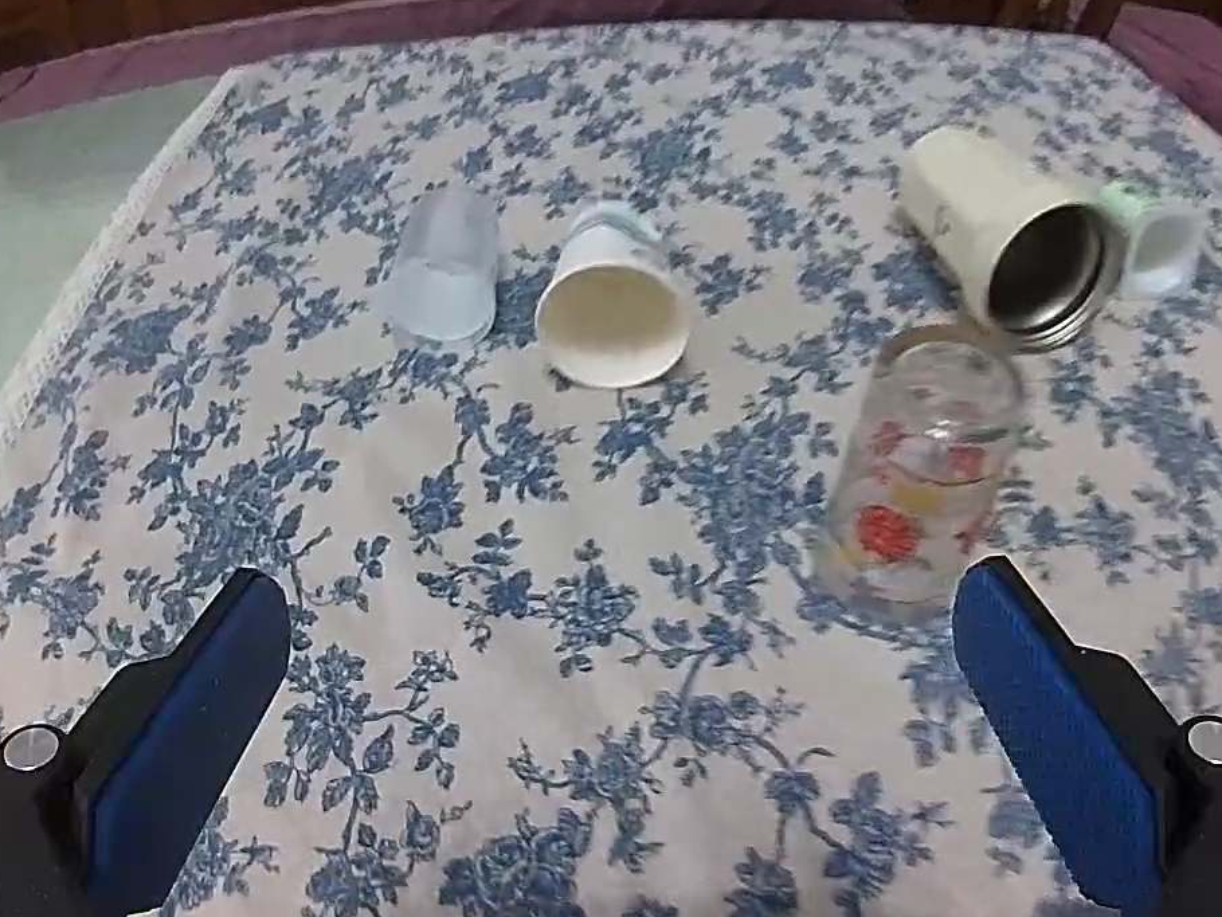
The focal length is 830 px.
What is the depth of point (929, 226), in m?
0.445
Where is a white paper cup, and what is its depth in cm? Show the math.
Pixel: (613, 318)
Edge pixels: (554, 275), (688, 329)
Size in pixels = sqrt((688 - 554)^2 + (329 - 275)^2) = 144 px
True size ≈ 6.8 cm
Depth = focal length * true size / size in pixels = 830 * 6.8 / 144 = 39.2 cm
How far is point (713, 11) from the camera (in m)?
1.179
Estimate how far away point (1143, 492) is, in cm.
33.3
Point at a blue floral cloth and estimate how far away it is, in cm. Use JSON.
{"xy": [575, 767], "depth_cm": 25.6}
